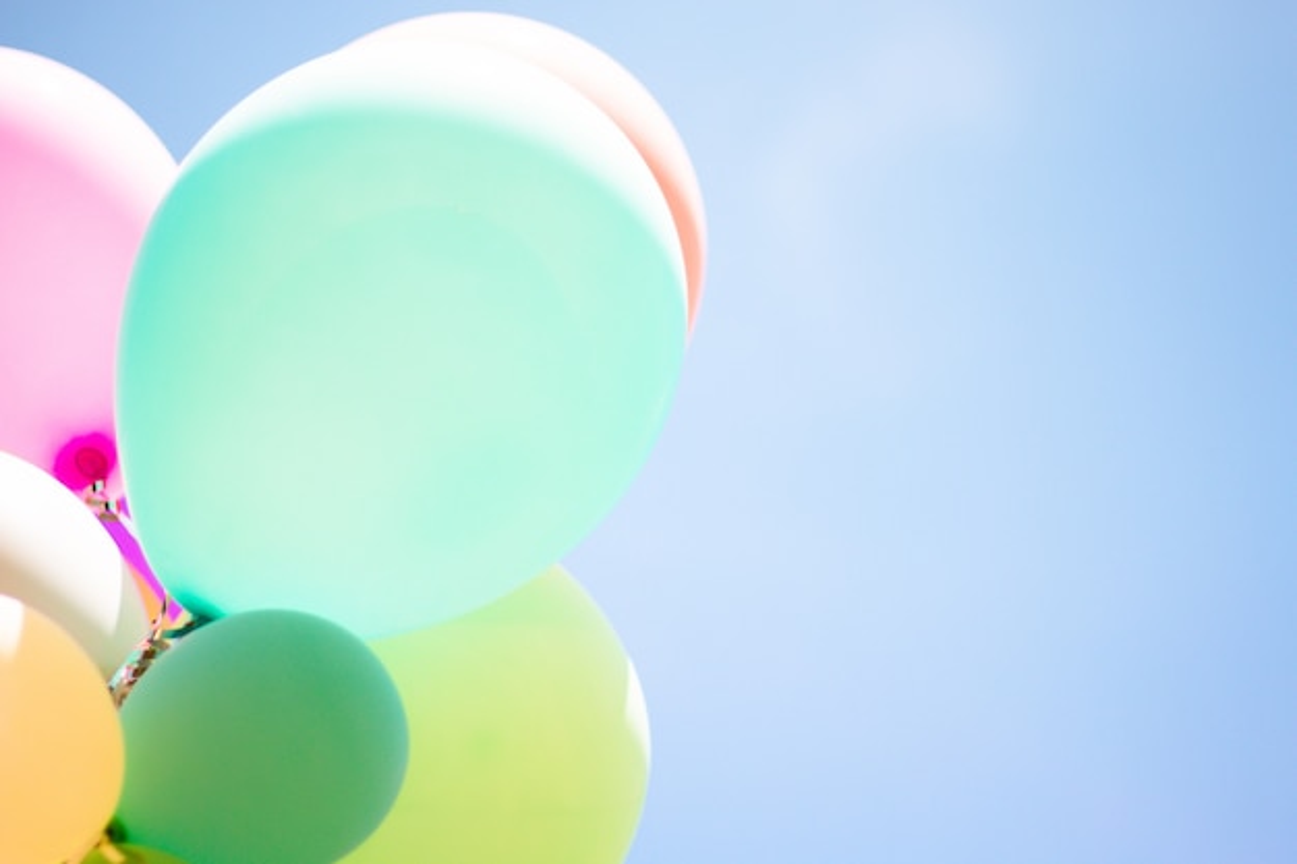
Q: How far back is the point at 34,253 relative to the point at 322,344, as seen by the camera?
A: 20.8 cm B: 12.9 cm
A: B: 12.9 cm
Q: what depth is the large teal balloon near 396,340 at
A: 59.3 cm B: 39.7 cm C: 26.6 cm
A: A: 59.3 cm
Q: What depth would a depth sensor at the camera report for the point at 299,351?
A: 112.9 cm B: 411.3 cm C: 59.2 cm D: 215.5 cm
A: C: 59.2 cm
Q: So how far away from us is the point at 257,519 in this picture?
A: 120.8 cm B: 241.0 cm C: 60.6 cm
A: C: 60.6 cm
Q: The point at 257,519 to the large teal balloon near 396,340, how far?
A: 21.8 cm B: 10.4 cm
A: B: 10.4 cm
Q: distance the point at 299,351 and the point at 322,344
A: 1.0 cm.
